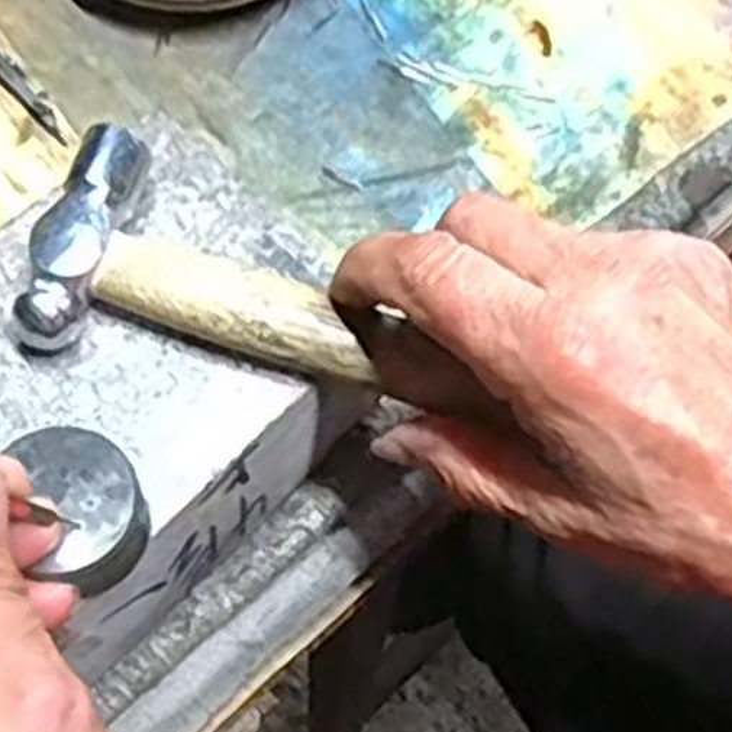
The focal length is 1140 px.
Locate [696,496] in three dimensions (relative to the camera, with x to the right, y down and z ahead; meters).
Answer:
(0.069, 0.028, 0.239)

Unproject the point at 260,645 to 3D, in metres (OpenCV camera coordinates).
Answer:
(-0.032, 0.085, 0.335)

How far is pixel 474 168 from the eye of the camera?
16.06 inches

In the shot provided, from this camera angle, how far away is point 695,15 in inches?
17.46

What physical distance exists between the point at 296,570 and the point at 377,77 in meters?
0.185

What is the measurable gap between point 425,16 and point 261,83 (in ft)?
0.217

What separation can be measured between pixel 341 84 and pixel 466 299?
195 mm

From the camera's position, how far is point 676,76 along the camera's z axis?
0.430 m

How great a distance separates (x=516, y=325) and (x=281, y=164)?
0.615 ft

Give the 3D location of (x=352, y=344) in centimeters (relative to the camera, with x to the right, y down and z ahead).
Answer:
(-0.3, -0.4, 29.1)

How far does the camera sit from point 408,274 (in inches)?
10.21

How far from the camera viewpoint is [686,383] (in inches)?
9.46

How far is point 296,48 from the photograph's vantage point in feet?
1.412

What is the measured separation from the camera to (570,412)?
0.238m

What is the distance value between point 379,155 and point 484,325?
0.177 m

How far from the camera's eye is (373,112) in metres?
0.418

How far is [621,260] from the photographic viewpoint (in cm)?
24.9
